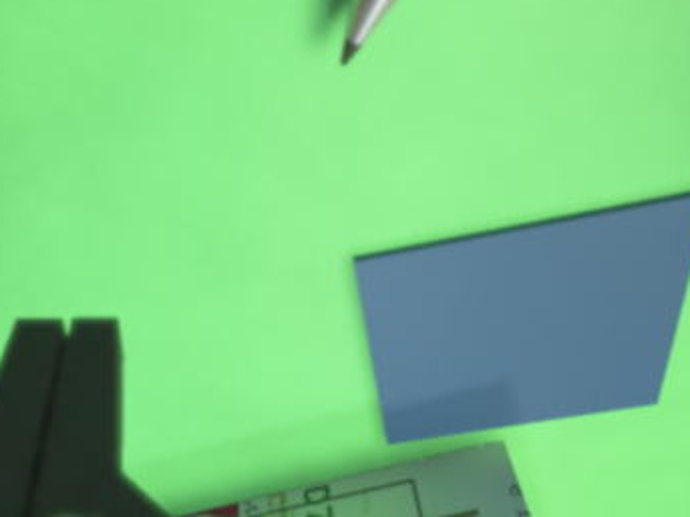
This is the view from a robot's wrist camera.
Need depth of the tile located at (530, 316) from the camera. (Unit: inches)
The camera is 6.9 inches from the tile located at (530, 316).

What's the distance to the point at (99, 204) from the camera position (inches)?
Depth: 5.4 inches.

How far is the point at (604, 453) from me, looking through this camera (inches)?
Roughly 8.8 inches.

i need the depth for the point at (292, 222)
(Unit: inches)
The point at (292, 222) sits about 5.8 inches away.

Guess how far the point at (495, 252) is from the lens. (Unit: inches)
Its depth is about 6.3 inches.

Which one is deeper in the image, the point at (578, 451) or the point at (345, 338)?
That would be the point at (578, 451).

